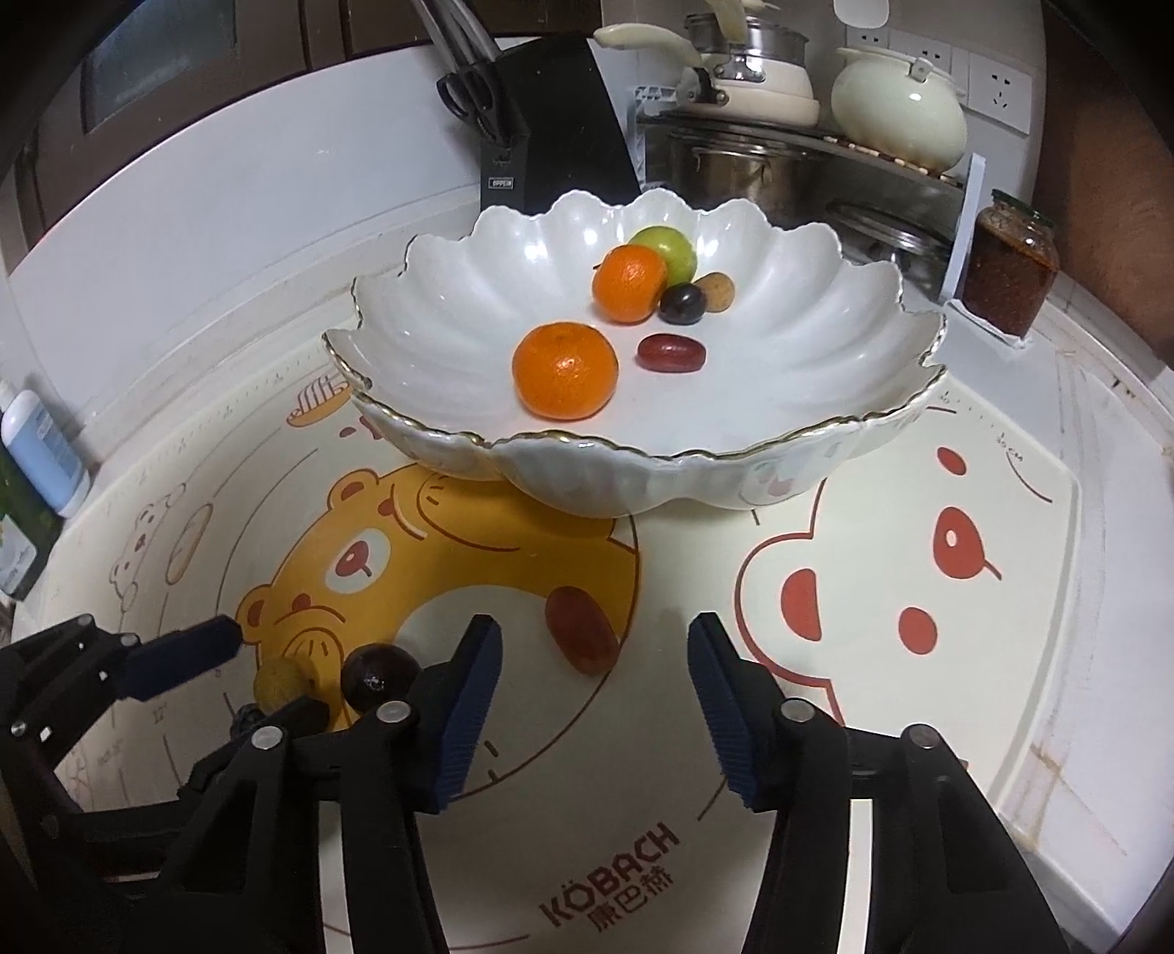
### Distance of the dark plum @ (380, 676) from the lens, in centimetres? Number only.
11.7

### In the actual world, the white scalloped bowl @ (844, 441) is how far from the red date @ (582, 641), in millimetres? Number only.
94

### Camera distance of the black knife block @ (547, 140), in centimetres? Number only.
31.2

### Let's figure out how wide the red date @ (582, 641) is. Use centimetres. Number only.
1.8

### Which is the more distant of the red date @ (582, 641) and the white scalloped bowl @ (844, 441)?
red date

